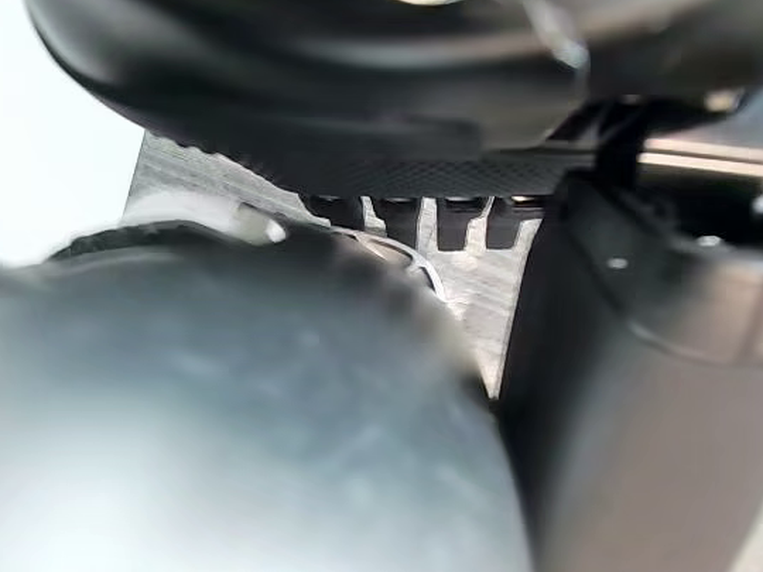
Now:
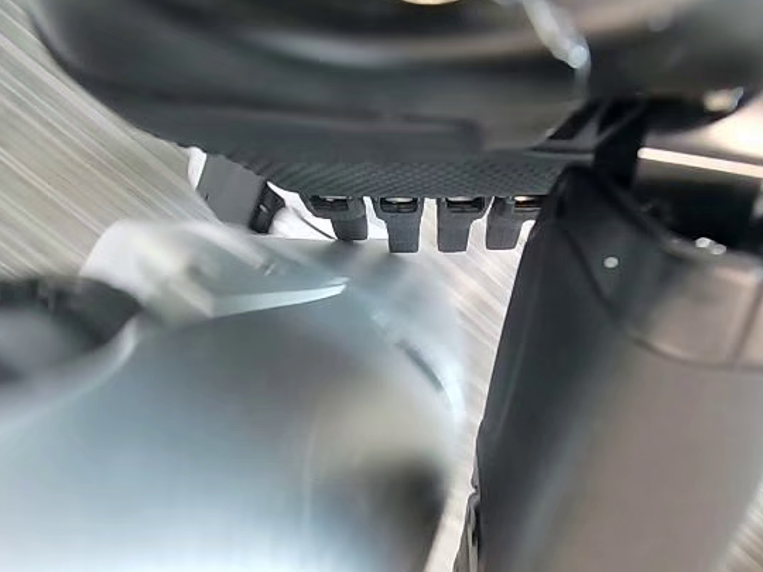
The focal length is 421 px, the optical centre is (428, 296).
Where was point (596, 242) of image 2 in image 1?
on the gripper
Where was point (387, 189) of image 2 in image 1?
on the gripper
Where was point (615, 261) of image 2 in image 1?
on the gripper
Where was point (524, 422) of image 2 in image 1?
on the gripper
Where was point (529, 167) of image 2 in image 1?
on the gripper
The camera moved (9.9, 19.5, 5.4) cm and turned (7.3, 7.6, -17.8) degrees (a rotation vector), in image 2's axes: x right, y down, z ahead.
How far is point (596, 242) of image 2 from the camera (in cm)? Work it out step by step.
Same point in image 1: it moves with the camera, so can't triangulate
Depth ≈ 5.1 cm
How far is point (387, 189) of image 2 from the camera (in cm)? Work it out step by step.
Same point in image 1: it moves with the camera, so can't triangulate
Depth ≈ 8.5 cm
